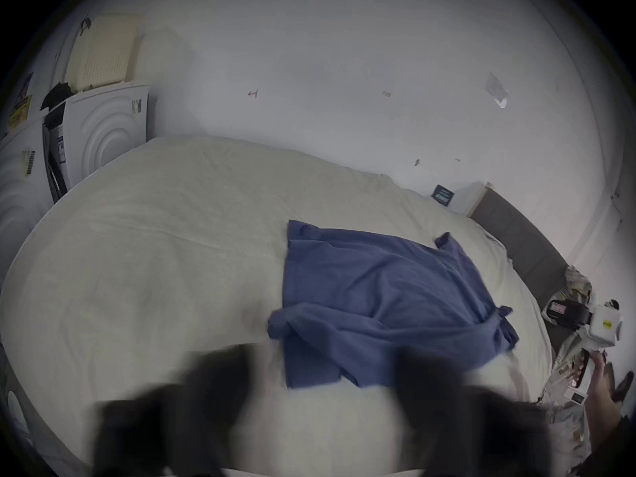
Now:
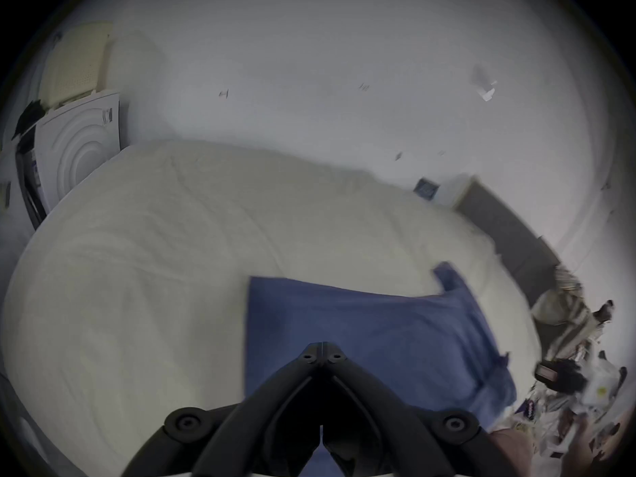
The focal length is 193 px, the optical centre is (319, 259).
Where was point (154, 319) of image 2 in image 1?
[186, 280]
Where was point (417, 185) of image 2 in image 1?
[434, 191]
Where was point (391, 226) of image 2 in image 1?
[411, 224]
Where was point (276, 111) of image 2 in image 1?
[302, 115]
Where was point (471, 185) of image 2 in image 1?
[484, 193]
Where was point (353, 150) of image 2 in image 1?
[373, 155]
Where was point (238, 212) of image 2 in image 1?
[272, 197]
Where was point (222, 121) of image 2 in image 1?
[249, 121]
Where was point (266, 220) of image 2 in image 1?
[298, 206]
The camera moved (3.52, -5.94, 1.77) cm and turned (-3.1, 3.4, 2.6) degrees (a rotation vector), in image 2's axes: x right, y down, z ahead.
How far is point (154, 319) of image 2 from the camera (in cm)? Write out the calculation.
In image 1: (186, 280)
Lens distortion: too large to triangulate
Depth by eye ≈ 19.9 cm
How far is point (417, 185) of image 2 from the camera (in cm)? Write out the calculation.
In image 1: (434, 191)
Lens distortion: too large to triangulate
Depth by eye ≈ 107.5 cm
